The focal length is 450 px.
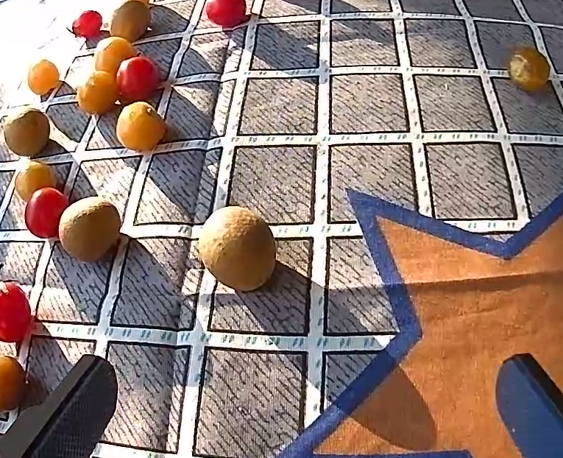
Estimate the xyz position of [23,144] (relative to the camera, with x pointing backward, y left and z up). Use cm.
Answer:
(-19.8, 12.9, 4.2)

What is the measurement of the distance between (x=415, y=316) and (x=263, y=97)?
0.393ft

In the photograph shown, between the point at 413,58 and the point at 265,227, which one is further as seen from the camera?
the point at 413,58

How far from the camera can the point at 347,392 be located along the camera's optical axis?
0.136 metres

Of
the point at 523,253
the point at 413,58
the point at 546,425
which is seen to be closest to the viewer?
the point at 546,425

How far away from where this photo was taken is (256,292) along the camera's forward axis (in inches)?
6.11

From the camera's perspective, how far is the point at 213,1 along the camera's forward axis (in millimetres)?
223

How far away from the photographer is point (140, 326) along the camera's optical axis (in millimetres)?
155

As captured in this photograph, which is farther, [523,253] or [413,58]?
[413,58]

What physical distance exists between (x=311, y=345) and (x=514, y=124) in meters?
0.130

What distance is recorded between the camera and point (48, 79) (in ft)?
0.754

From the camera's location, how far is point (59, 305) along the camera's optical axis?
0.164 metres

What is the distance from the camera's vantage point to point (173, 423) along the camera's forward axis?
13.7 centimetres

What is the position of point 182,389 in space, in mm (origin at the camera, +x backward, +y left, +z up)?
(-142, 33, -53)

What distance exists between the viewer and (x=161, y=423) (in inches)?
5.43

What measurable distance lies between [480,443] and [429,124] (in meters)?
0.128

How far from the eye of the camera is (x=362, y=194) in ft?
0.558

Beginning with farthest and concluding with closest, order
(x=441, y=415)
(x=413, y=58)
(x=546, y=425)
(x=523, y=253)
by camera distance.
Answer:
(x=413, y=58)
(x=523, y=253)
(x=441, y=415)
(x=546, y=425)

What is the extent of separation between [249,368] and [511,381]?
0.083m

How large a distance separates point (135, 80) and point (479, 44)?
0.575 ft

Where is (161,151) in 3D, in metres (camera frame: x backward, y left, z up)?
(-0.195, 0.054, 0.034)

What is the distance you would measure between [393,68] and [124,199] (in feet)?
0.451
